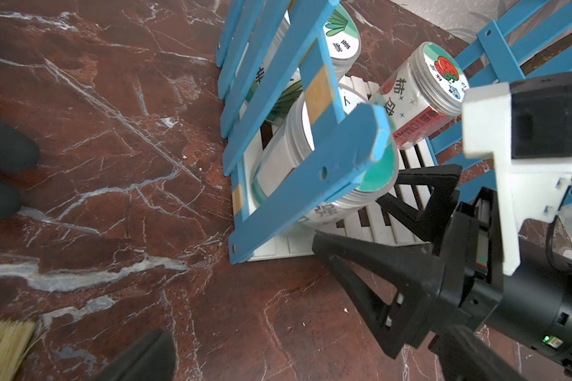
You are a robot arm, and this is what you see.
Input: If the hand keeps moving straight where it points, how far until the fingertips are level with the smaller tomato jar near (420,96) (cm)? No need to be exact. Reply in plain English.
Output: 24 centimetres or so.
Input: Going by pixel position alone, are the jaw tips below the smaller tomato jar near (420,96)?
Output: Yes.
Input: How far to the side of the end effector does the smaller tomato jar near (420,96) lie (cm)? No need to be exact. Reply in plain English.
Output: 12 centimetres right or so.
